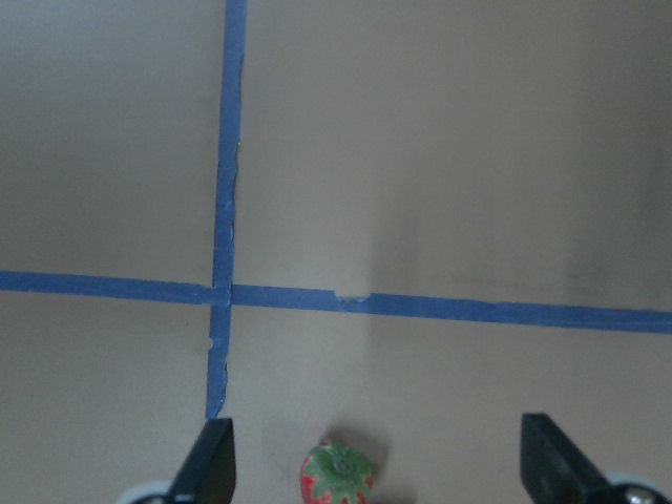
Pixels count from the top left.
- How far do I shift left or right to line up with the strawberry located at <337, 477>? [centimeters]
= left by 1.3
- how far ahead along the gripper direction is the strawberry located at <337, 477>
[centimeters] Leave out the unit.
= 3.9
- Up or down relative to the camera picture to get the arm pointing at the strawberry located at <337, 477>?
= down
